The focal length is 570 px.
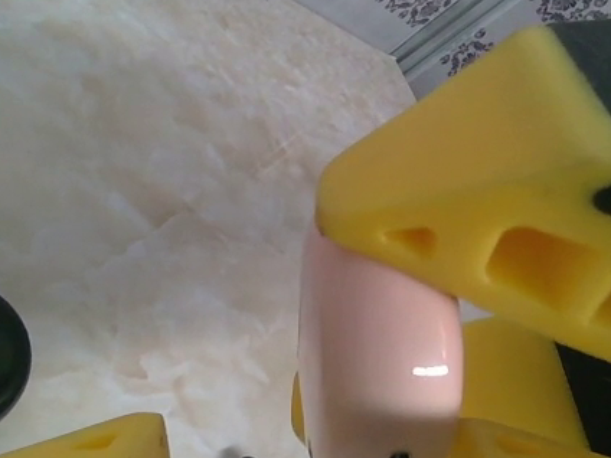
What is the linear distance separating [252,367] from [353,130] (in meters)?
0.299

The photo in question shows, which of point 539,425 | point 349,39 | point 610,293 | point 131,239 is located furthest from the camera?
point 349,39

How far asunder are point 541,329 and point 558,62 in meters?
0.033

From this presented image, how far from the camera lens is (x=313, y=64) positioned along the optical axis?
0.523m

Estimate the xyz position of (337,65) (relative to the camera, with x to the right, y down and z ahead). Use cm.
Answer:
(3.3, -16.4, 57.0)

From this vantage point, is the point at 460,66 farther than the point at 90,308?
Yes

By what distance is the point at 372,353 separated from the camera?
0.073 meters

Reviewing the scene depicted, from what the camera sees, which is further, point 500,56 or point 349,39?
point 349,39

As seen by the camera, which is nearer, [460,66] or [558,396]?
[558,396]

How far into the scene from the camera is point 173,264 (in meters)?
0.265

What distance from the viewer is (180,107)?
0.332 metres

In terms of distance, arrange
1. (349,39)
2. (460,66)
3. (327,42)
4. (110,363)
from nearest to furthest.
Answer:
(110,363), (327,42), (349,39), (460,66)

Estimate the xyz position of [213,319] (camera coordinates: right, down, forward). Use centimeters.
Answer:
(-4.3, 4.2, 26.7)

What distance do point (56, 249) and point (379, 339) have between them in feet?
0.602

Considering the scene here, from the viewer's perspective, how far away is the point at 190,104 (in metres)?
0.340

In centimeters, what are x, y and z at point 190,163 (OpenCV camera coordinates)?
(-6.3, -3.6, 31.3)

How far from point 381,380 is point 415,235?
0.063ft

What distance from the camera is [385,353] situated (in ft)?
0.237

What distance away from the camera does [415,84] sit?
80.6 centimetres

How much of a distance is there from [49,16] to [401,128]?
26.6cm

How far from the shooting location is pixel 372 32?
728 mm

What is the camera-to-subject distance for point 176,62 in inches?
13.83
